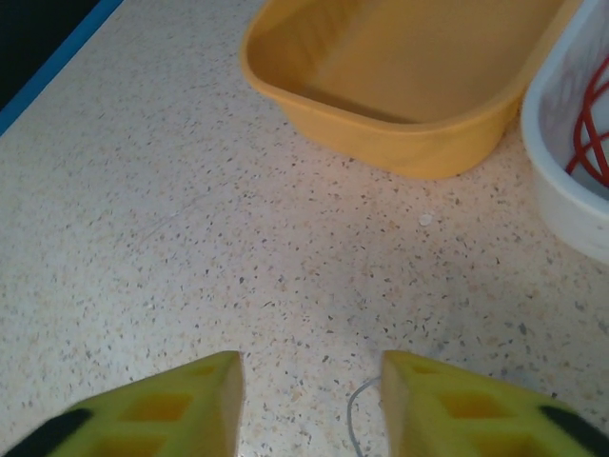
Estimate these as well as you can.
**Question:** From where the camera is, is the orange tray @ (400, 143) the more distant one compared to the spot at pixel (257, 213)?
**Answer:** no

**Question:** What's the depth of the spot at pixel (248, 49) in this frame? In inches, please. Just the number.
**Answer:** 8.7

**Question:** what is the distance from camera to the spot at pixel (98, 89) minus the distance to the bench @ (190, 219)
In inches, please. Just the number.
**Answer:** 4.5

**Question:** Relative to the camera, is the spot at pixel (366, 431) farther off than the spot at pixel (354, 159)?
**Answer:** no

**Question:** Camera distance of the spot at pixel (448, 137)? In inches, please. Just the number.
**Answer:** 6.2

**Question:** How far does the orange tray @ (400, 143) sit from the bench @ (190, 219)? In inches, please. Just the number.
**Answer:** 6.5

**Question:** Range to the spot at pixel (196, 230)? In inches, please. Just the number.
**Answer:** 10.4

